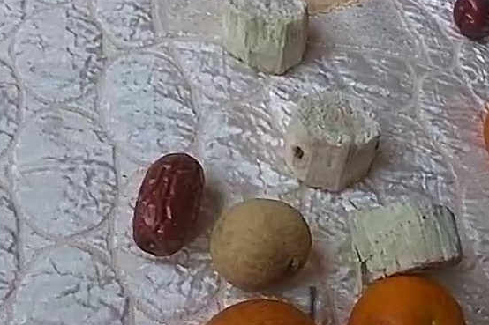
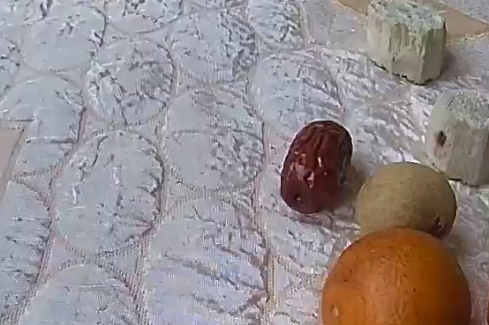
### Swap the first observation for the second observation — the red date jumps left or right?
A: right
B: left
A

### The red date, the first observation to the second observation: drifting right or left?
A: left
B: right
B

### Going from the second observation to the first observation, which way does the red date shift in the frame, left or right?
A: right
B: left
B

